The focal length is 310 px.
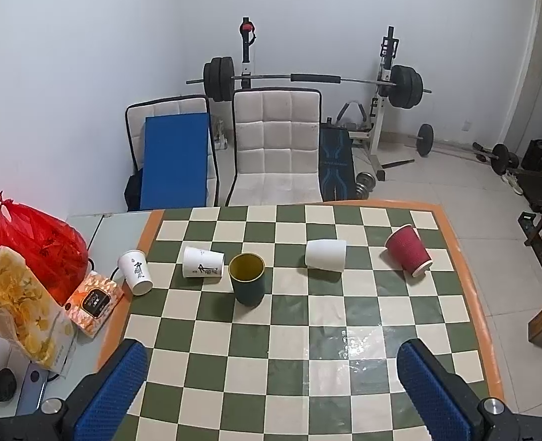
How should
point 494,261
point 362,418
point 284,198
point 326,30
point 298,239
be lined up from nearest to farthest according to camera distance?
point 362,418 → point 298,239 → point 284,198 → point 494,261 → point 326,30

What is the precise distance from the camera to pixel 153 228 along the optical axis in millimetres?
792

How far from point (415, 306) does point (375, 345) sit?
14.1 centimetres

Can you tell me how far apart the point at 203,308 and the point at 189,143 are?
811 millimetres

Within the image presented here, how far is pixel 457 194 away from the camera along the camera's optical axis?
2059 mm

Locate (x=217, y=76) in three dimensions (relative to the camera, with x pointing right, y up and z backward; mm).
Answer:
(-332, 913, -1763)

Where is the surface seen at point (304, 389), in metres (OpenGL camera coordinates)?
(0.062, -0.303, -0.489)

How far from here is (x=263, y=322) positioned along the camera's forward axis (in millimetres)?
593

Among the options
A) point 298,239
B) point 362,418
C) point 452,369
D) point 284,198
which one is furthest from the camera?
point 284,198

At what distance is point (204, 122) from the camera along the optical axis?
122.0 centimetres

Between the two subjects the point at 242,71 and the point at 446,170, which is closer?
the point at 242,71

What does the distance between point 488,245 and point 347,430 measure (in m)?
1.839

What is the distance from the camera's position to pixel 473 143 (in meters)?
2.485

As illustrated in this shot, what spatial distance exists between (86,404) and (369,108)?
8.378 feet

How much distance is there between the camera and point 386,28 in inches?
71.70

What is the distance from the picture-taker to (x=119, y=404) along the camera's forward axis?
0.272 feet

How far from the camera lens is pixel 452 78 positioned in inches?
80.52

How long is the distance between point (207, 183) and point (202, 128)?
10.04 inches

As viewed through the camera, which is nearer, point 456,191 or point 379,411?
point 379,411

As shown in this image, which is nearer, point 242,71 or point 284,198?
point 284,198

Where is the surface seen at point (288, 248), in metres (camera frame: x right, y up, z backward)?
(0.043, -0.066, -0.736)

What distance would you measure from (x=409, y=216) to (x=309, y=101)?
70.2cm

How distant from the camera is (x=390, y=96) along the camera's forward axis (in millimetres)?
1926
